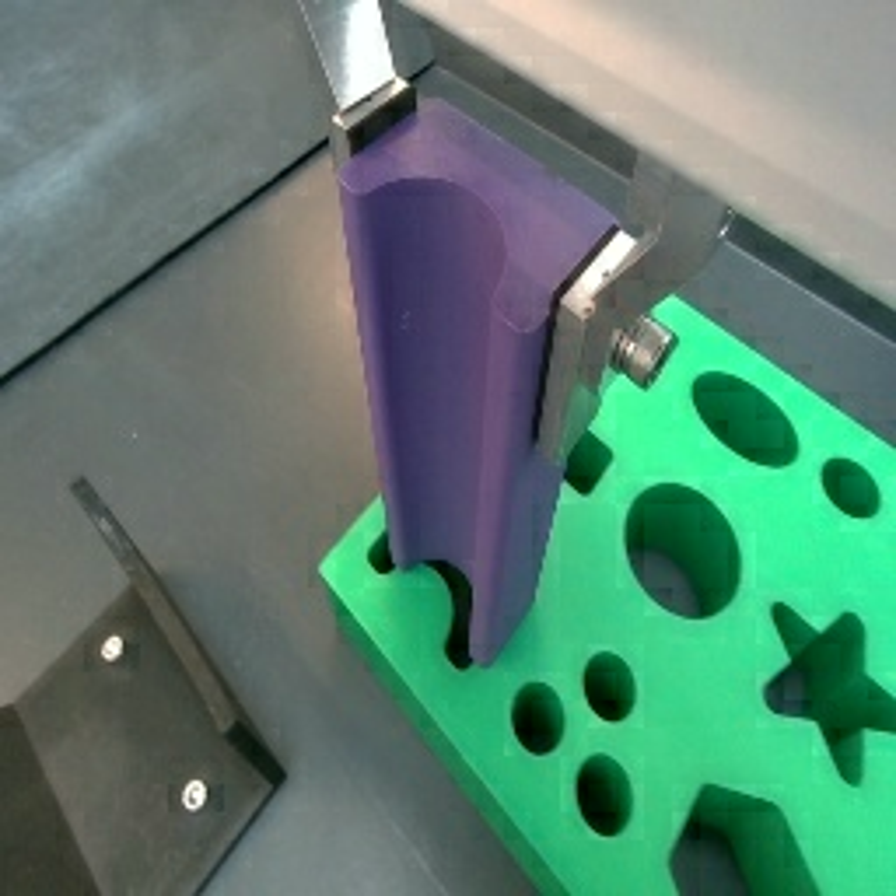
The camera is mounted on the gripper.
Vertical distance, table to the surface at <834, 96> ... 24 cm
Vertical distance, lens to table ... 28 cm
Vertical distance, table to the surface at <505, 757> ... 5 cm
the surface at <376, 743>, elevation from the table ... 0 cm
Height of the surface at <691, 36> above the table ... 24 cm
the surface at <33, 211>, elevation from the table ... 5 cm
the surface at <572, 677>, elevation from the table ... 5 cm
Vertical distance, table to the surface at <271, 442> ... 0 cm
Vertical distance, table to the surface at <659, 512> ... 3 cm
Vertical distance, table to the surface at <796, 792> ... 5 cm
